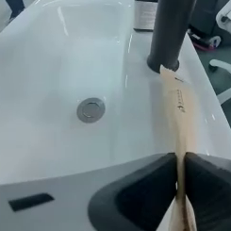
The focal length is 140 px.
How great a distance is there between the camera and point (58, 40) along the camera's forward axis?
1.266ft

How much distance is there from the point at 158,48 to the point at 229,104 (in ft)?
2.219

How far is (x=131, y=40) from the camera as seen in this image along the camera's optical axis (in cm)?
22.5

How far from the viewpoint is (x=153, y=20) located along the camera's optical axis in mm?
202

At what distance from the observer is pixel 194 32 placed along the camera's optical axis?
767 millimetres

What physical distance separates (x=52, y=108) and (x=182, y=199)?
0.305 meters

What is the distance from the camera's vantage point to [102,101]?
1.043 feet

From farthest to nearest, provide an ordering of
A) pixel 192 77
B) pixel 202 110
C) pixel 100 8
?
1. pixel 100 8
2. pixel 192 77
3. pixel 202 110

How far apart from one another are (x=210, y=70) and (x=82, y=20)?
2.496ft

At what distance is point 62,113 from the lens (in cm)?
32.2

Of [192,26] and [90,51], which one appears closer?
[90,51]

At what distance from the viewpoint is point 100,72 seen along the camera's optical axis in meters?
0.349

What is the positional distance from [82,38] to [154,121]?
1.159 ft

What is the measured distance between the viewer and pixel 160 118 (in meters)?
0.160

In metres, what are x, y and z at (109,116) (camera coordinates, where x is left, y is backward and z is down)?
(0.011, -0.302, 0.002)

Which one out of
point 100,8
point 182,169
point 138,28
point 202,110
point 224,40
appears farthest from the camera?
point 224,40

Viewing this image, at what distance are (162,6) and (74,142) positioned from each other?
0.876ft

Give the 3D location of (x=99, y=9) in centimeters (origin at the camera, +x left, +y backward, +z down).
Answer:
(6.5, -33.3, -26.7)

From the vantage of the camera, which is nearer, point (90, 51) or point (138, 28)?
point (138, 28)

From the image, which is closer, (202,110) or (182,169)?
(182,169)

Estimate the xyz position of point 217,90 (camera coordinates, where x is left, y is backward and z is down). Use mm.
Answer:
(-553, -642, -127)

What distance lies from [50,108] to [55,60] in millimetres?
132

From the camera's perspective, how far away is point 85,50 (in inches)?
15.13
